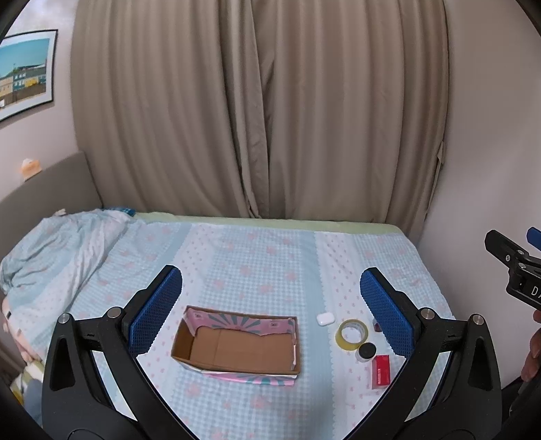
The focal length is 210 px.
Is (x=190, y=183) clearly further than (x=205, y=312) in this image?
Yes

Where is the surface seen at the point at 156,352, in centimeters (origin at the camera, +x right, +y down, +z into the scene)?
(-35.5, 42.0, 49.4)

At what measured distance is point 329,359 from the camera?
1.756 ft

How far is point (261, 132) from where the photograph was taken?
2.991 feet

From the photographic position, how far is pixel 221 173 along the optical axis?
3.413 feet

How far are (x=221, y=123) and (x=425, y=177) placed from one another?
102.1cm

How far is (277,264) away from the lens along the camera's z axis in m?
0.882

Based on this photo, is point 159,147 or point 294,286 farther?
point 159,147

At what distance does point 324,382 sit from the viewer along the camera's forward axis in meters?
0.467

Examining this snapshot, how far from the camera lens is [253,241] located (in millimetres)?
998

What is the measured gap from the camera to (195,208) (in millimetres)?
1133

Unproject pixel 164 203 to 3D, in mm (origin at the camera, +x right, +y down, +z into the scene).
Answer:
(-625, -94, 1139)

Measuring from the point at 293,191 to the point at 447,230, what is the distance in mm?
802

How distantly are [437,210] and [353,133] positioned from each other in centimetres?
57.7

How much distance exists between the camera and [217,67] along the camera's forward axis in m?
0.723

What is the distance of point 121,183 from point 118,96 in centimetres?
55.7

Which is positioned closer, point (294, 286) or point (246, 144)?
point (294, 286)

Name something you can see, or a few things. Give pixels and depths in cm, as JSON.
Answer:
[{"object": "open cardboard box", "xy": [237, 345], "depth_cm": 54.9}]
